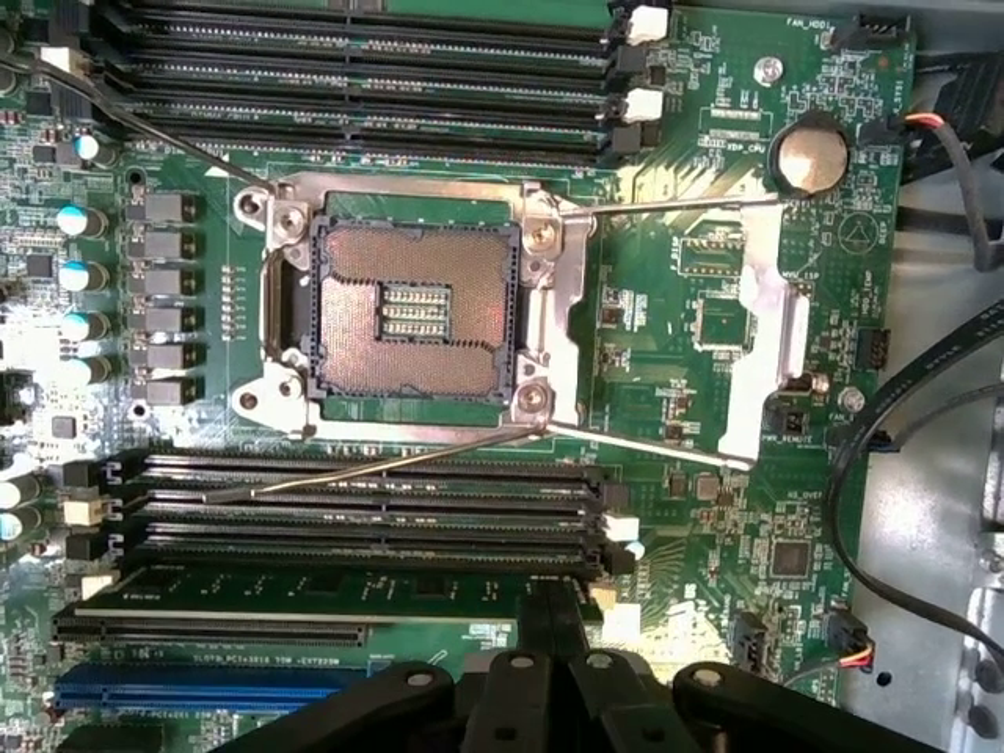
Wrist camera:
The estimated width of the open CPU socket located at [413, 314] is 0.086 meters.
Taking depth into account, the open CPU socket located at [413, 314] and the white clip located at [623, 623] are 0.117 meters apart.
